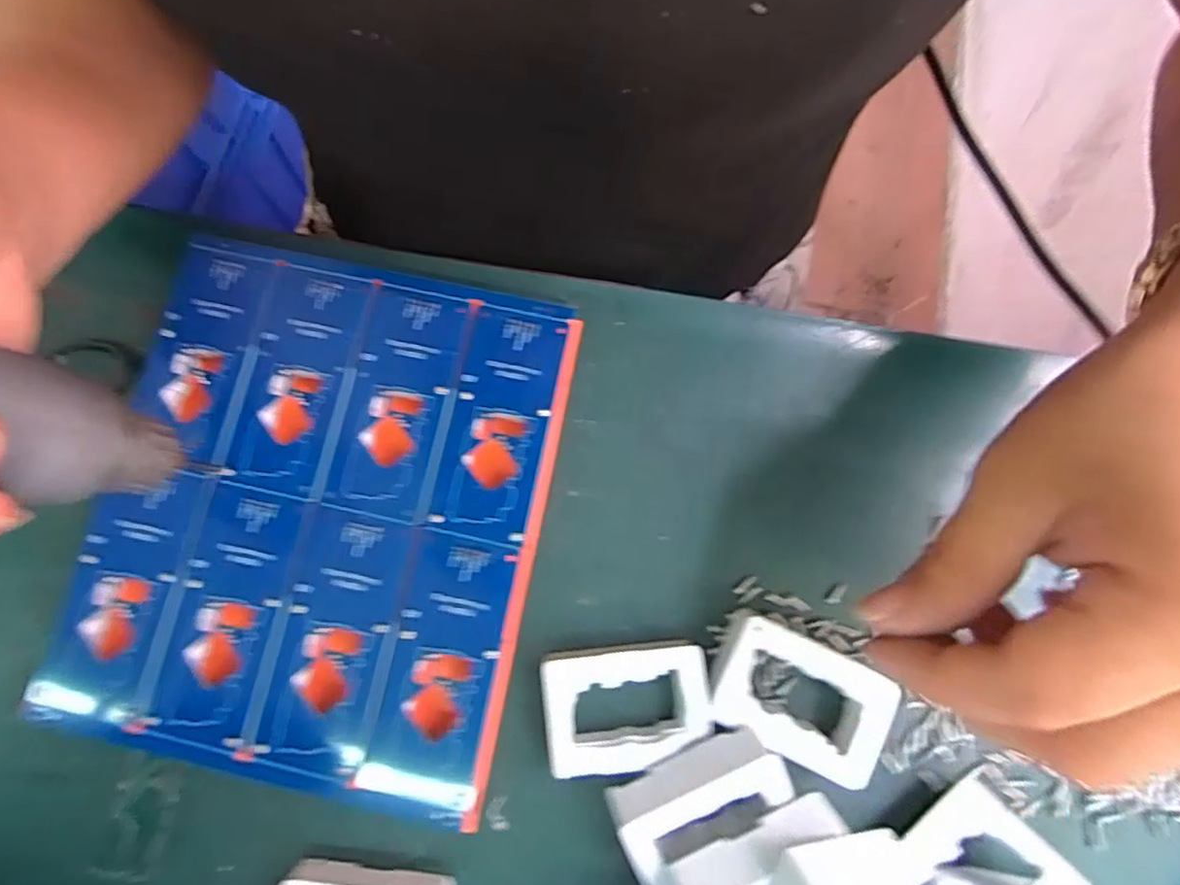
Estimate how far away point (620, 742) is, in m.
0.23
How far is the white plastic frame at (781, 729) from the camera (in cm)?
22.7
